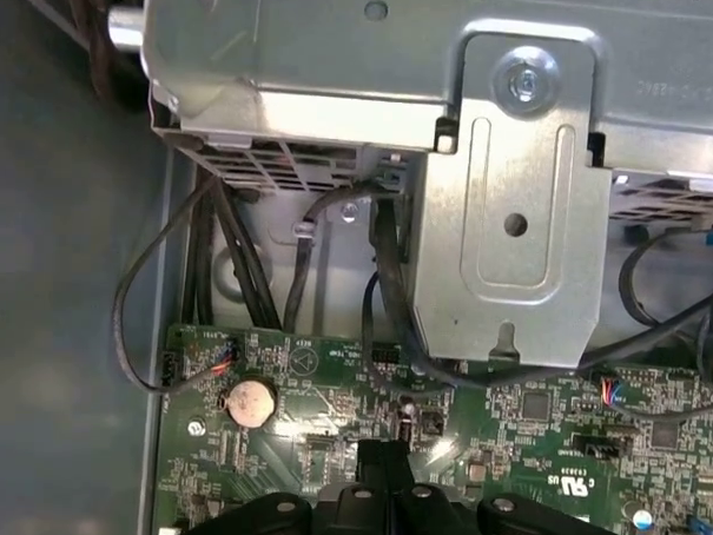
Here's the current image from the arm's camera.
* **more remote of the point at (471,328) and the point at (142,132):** point at (142,132)
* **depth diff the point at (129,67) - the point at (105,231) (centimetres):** -2.1
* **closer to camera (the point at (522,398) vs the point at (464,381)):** point at (464,381)
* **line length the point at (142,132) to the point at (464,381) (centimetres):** 14.8
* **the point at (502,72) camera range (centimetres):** 12.1
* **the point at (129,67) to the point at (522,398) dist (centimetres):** 19.1
